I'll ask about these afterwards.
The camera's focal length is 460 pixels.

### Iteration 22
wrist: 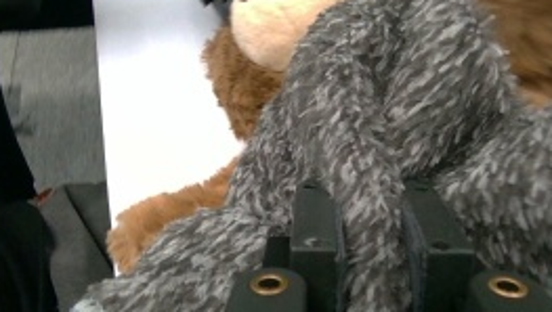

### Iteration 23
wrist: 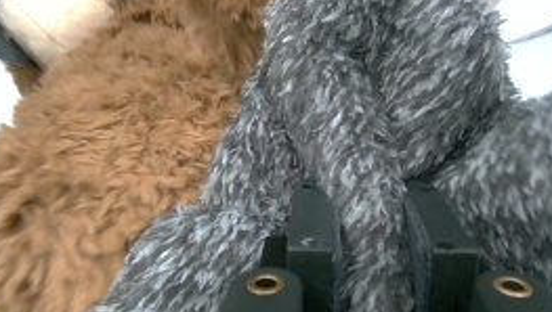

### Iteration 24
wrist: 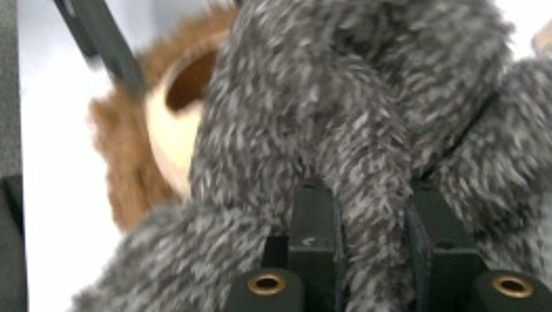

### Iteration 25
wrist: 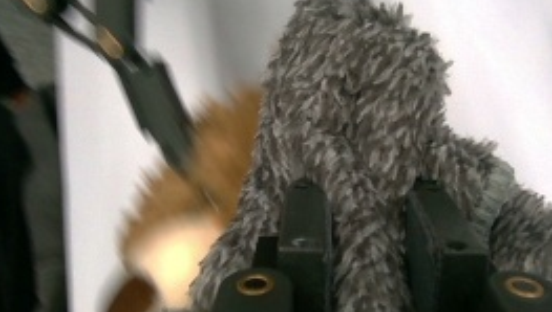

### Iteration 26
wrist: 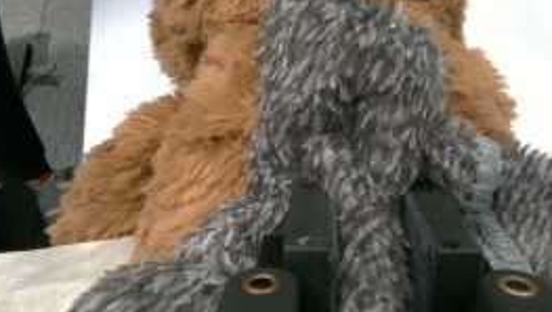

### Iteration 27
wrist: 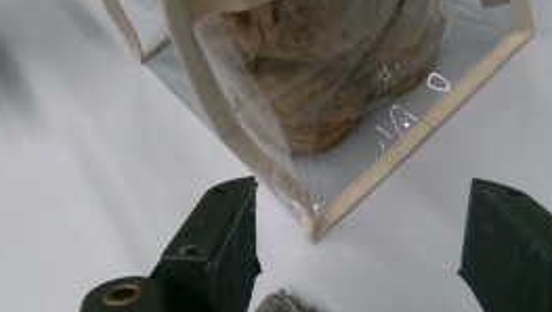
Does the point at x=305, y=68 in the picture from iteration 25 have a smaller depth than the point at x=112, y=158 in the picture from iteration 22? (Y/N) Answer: Y
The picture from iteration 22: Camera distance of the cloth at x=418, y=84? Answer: about 4.2 inches
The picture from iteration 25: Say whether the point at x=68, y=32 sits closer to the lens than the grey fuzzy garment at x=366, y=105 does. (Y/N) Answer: N
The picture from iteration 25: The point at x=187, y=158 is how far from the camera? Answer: about 5.6 inches
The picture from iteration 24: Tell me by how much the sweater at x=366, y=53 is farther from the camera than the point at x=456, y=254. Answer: about 1.2 inches
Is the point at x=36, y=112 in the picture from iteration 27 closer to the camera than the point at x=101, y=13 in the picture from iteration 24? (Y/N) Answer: N
